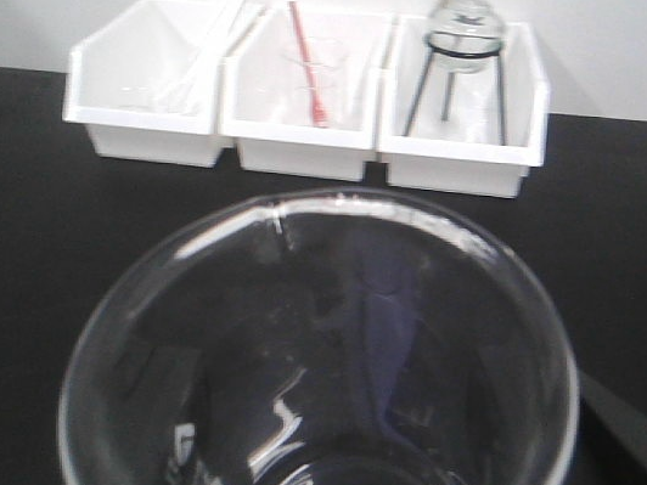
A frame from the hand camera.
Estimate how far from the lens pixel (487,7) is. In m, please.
That's 0.573 metres.

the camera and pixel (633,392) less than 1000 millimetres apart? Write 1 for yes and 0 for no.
1

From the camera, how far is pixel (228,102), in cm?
Estimated at 59.0 centimetres.

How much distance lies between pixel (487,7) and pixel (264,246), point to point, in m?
Somewhere around 0.537 metres.

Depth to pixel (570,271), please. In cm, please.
Roughly 51.6 centimetres.

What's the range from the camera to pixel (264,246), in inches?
It's about 4.6 inches away.

